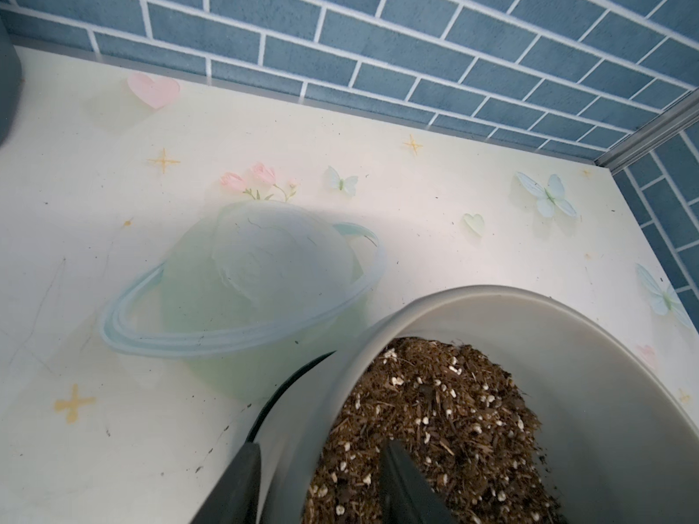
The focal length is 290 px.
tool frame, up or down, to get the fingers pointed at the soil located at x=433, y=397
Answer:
Down
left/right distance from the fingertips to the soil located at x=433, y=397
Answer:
Right 0.058 m
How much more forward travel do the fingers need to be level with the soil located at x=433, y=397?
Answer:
Approximately 0.047 m
